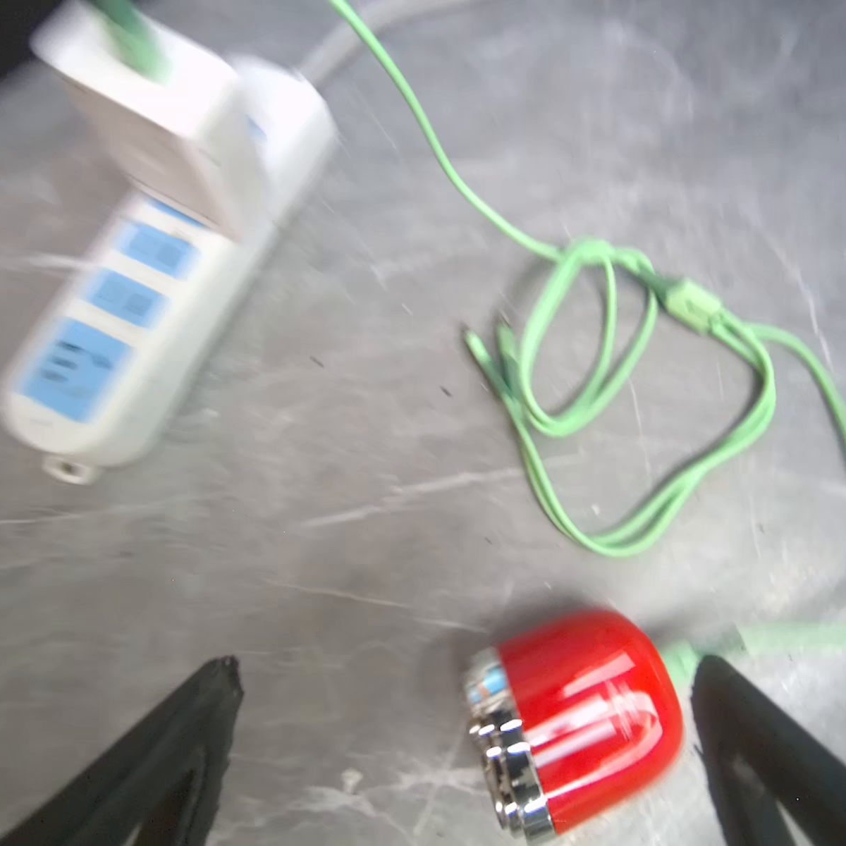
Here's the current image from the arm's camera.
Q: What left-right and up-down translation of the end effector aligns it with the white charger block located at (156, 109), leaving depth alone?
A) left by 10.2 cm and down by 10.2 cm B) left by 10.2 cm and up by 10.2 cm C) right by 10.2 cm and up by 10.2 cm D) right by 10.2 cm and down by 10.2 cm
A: B)
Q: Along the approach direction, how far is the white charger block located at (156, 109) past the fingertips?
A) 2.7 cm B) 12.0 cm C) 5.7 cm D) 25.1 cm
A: B)
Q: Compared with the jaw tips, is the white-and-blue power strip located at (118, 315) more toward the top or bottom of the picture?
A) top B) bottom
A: A)
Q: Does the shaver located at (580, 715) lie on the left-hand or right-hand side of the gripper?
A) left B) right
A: B)
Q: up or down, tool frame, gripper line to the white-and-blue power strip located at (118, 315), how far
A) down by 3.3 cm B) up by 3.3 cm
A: B)
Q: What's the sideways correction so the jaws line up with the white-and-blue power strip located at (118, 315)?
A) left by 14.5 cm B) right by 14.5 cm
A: A)
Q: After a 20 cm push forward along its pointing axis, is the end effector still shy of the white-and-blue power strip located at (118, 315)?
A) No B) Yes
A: A)
